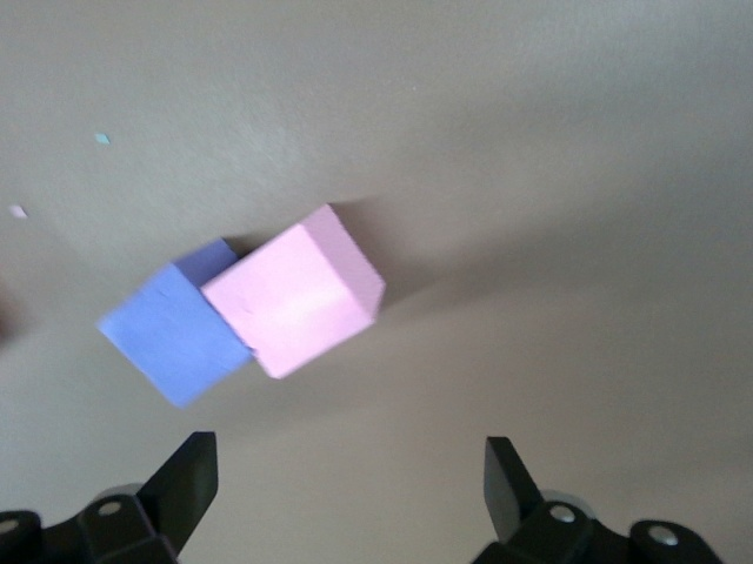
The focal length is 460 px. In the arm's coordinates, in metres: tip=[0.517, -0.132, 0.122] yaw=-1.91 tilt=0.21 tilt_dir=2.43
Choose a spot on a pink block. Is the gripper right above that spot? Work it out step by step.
Pink block: at (301, 294)
Spot straight below the gripper: (379, 327)
Offset right in the picture ≈ -0.031 m
Offset up in the picture ≈ 0.041 m
Picture right, in the arm's axes = (cos(yaw), sin(yaw)) = (cos(-1.91), sin(-1.91)) = (-0.333, -0.943)
Picture up, in the arm's axes = (-sin(yaw), cos(yaw)) = (0.943, -0.333)
Move = offset right * picture right + offset up * picture up = -0.031 * (-0.333, -0.943) + 0.041 * (0.943, -0.333) = (0.049, 0.016) m
Target = tip + move = (0.517, -0.132) + (0.049, 0.016) = (0.566, -0.116) m
Length of the move = sqrt(0.049^2 + 0.016^2) = 0.052 m
Lined up (within 0.02 m)? 0.052 >= 0.02, so no
